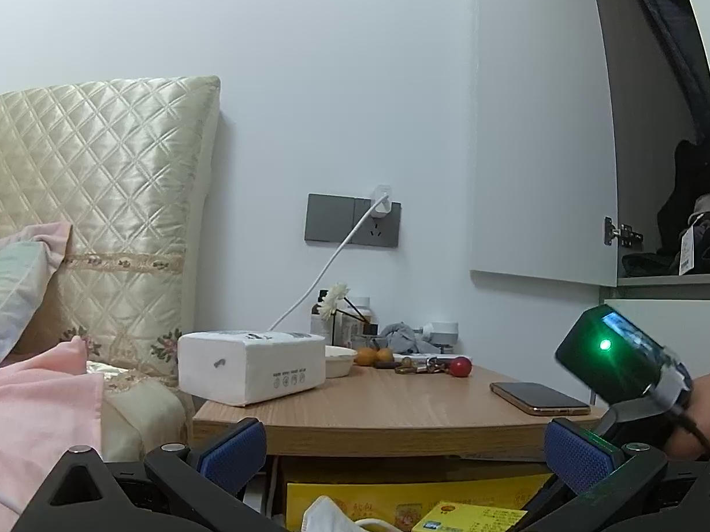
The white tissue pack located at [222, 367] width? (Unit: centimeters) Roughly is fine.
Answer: 6 centimeters
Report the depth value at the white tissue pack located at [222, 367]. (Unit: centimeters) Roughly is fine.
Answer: 34 centimeters
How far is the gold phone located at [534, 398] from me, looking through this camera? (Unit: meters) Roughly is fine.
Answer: 0.43 meters
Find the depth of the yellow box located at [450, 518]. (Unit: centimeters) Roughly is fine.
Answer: 31 centimeters
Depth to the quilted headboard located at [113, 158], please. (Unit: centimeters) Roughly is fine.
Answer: 53 centimeters
